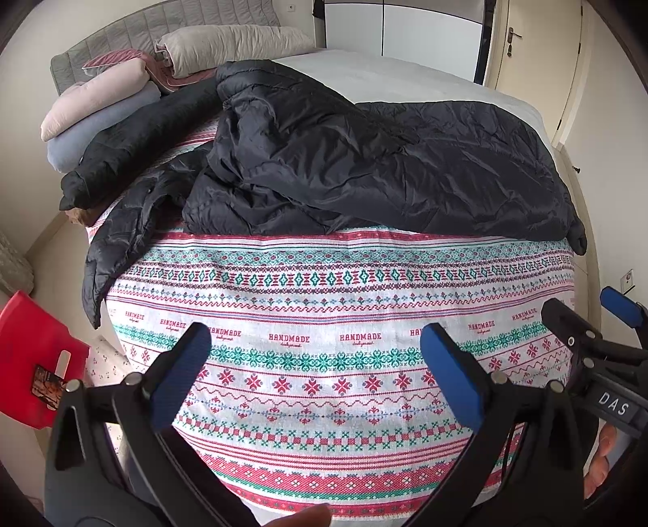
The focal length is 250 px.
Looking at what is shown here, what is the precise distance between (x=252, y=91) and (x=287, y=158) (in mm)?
89

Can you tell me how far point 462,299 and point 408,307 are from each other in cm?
6.9

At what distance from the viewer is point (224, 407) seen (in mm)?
198

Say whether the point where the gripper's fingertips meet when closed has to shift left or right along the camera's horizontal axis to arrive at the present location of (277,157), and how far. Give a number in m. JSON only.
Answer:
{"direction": "left", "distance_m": 0.035}

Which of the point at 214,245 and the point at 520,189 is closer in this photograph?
the point at 520,189

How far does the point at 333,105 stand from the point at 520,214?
0.816 ft

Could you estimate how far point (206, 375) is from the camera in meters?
0.216

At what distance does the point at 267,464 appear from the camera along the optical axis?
0.532ft

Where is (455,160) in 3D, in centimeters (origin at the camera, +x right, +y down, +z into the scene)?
(16.3, -11.3, 24.1)

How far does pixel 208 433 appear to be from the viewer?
0.180 m

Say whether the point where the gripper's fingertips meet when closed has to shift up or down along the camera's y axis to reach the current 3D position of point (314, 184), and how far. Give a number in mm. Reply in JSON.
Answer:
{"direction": "up", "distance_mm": 103}

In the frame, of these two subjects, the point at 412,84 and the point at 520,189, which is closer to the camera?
the point at 520,189

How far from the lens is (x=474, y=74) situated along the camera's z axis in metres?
1.295

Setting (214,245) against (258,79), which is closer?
(258,79)

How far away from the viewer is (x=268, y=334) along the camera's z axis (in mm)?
241

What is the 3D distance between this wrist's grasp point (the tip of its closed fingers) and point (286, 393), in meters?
0.122

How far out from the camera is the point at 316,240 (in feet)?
1.011

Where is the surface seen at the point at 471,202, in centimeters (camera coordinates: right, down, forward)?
(16.4, -5.7, 22.0)

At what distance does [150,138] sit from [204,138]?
0.131m

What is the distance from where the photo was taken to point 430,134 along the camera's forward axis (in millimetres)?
428

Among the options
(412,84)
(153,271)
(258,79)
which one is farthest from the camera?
(412,84)

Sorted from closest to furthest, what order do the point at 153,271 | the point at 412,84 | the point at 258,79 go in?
the point at 258,79 < the point at 153,271 < the point at 412,84

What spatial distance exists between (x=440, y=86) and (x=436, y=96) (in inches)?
7.95

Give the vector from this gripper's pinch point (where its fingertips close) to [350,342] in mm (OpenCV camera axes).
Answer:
(35, 48, 101)

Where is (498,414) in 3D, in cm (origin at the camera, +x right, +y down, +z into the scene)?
(5.5, 4.7, 4.8)

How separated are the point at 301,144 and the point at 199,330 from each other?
0.638 ft

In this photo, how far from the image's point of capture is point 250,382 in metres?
0.214
